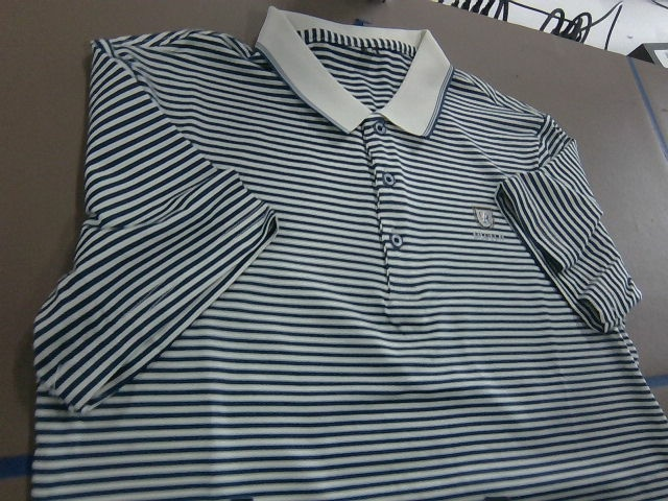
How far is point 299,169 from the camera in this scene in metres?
0.35

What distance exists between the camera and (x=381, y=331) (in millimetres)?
331

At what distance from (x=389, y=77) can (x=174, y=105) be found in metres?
0.19

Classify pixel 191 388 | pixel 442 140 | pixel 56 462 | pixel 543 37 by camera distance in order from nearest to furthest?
pixel 56 462 < pixel 191 388 < pixel 442 140 < pixel 543 37

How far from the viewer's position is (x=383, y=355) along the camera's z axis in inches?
12.79

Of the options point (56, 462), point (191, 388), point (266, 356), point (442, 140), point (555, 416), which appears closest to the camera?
point (56, 462)

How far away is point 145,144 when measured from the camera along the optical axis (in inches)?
12.17

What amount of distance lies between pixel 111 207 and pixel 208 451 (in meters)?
0.15

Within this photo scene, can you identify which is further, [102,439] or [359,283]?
[359,283]

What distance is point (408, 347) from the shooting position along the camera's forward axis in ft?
1.10

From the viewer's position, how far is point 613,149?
0.53 meters

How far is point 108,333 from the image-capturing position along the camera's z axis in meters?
0.26

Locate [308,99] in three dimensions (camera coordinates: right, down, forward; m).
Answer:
(-0.020, -0.118, 0.371)

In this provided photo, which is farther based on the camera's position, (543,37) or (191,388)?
(543,37)

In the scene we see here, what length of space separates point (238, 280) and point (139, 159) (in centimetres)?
9.8

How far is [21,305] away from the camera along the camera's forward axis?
0.26 metres

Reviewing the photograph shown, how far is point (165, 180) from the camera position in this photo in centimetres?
30.9

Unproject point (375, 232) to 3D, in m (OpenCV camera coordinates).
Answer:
(0.030, -0.016, 0.358)

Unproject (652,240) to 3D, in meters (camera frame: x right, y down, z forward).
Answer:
(0.327, -0.013, 0.498)

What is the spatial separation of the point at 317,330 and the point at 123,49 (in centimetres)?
22.9

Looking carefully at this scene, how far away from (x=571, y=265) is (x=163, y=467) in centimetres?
35.4

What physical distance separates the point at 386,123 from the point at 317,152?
72 mm
